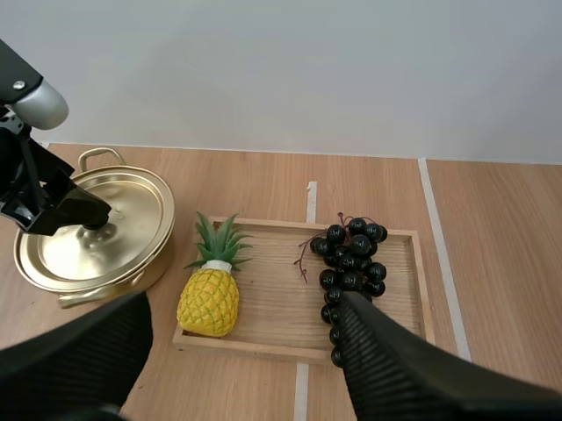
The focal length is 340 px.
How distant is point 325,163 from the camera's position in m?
0.52

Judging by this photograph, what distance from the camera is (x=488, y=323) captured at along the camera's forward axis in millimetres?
368

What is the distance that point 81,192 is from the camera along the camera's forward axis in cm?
32.8

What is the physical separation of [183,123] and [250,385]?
0.37 metres

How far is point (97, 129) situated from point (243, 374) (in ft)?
1.43

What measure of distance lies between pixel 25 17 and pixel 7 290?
1.072 ft

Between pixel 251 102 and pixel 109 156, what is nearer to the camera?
pixel 251 102

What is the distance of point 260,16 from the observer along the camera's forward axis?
0.37 m

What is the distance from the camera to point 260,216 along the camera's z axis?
1.524 feet

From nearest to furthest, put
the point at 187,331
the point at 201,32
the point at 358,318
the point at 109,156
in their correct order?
the point at 358,318 → the point at 187,331 → the point at 201,32 → the point at 109,156

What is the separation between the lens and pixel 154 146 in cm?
55.6

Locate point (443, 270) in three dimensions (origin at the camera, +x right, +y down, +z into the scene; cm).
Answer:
(19.2, 6.8, 40.7)

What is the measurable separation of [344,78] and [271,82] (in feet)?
0.30

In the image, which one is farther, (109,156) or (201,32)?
(109,156)

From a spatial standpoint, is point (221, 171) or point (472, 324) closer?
point (472, 324)

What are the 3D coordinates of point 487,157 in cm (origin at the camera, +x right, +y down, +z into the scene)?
(30.8, -8.5, 50.8)

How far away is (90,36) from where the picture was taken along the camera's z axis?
1.344 ft

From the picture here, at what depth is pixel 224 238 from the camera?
0.38 m

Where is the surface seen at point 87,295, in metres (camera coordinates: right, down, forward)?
(-0.177, 0.073, 0.304)

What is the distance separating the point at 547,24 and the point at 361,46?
190 mm

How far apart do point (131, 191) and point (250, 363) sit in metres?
0.24

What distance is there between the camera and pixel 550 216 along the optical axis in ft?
1.47

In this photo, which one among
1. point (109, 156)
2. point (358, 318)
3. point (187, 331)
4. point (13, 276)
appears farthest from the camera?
point (109, 156)
